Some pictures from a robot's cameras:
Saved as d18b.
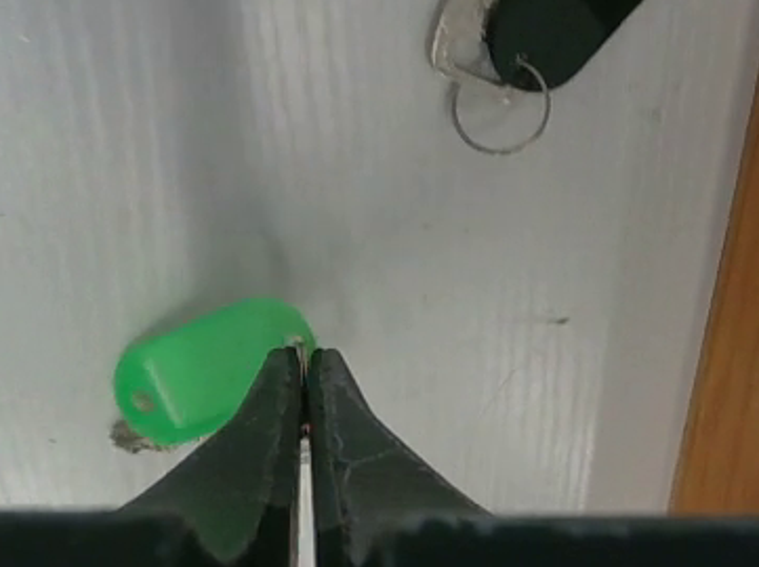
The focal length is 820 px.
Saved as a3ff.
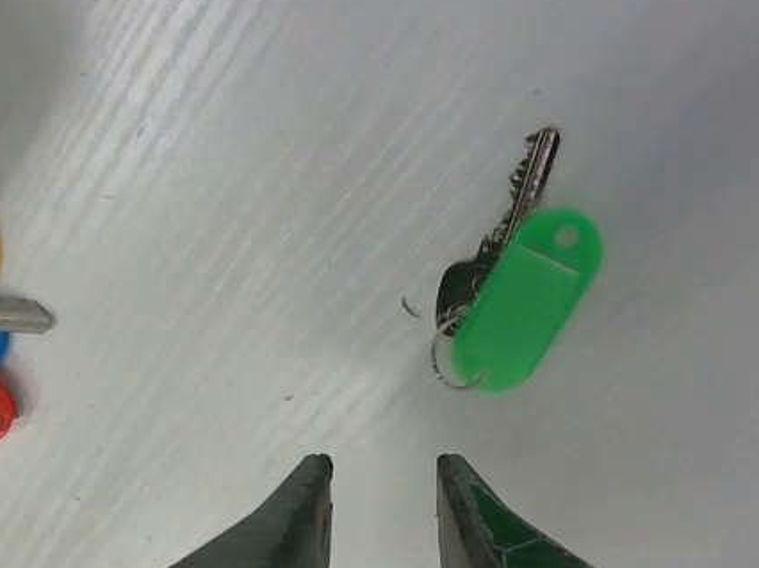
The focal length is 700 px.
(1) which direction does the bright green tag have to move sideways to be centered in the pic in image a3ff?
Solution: Left
